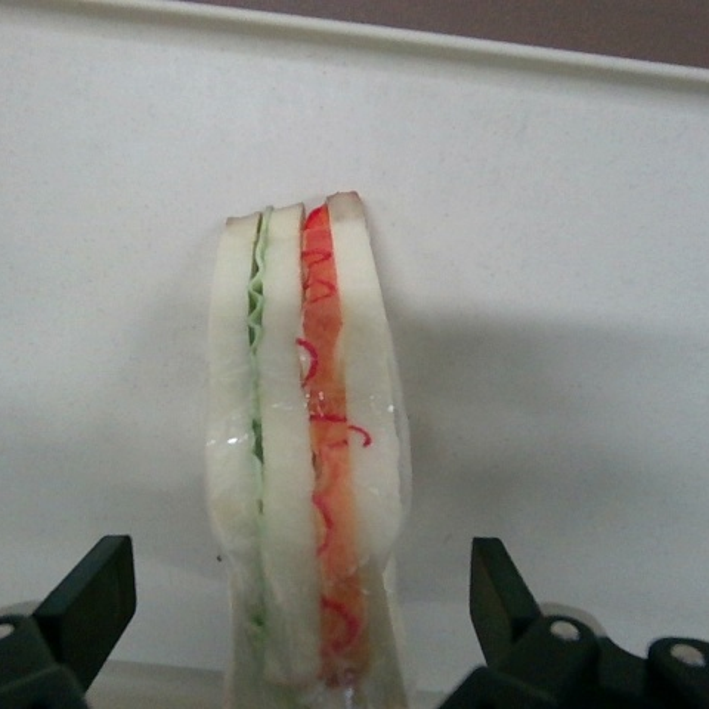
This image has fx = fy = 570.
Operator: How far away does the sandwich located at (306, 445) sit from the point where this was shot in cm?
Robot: Close to 14.6 centimetres.
